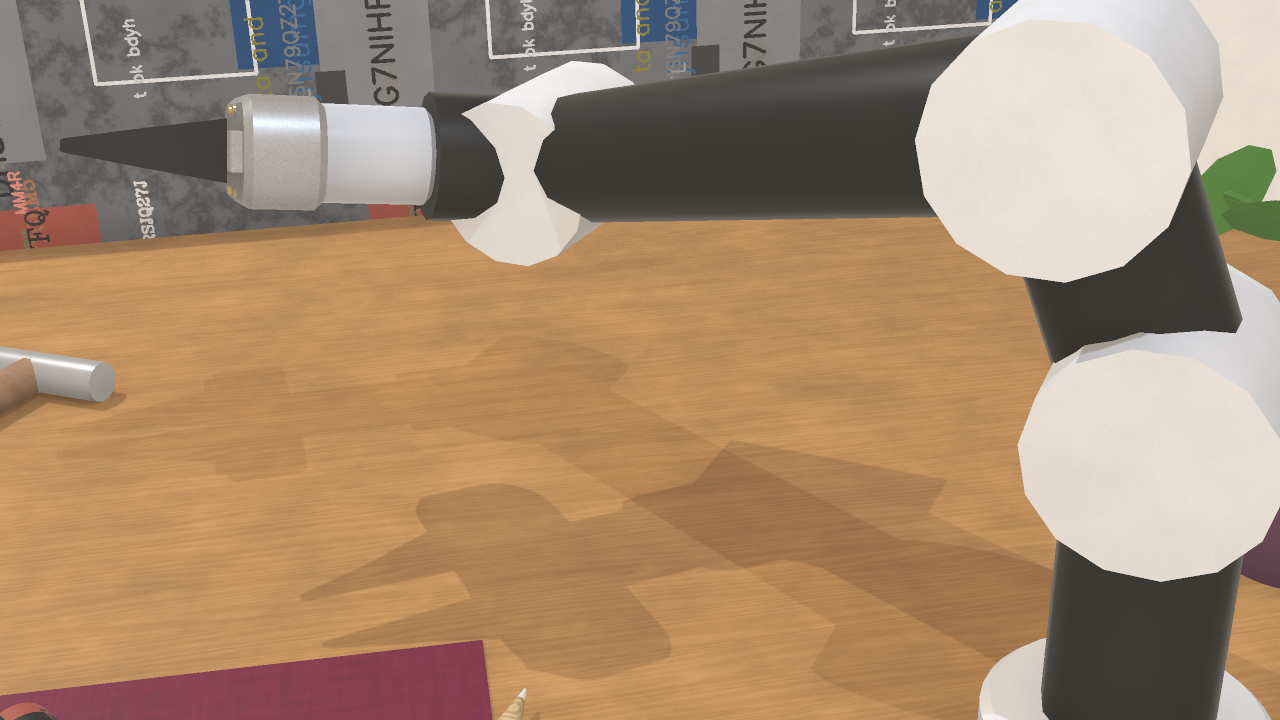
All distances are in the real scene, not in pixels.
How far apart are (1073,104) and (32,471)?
2.241ft

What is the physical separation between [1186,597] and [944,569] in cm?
23.4

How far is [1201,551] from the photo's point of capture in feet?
1.776

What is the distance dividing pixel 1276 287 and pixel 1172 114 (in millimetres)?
728

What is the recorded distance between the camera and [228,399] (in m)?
1.010

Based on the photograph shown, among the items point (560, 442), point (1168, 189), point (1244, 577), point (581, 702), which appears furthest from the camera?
point (560, 442)

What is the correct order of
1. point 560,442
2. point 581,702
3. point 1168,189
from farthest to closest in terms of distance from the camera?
point 560,442, point 581,702, point 1168,189

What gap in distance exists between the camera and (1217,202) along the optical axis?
0.786 meters

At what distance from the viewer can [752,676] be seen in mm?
720

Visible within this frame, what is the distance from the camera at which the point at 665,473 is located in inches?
35.56

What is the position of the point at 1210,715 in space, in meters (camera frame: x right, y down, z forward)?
(0.229, 0.143, 0.609)

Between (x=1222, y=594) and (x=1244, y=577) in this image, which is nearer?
(x=1222, y=594)

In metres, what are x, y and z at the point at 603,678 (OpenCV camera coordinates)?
(-0.017, 0.151, 0.721)

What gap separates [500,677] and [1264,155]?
46.9cm

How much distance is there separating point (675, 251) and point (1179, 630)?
0.716 m

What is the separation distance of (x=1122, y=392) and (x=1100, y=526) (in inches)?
2.16

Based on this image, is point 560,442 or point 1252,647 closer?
point 1252,647

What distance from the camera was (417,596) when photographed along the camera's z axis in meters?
0.789

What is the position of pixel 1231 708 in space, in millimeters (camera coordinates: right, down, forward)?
(247, 146, 634)

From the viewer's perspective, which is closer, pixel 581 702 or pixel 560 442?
pixel 581 702

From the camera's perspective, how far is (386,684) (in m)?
0.718

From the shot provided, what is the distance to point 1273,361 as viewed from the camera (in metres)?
0.550

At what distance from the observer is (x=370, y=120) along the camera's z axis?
2.628 ft
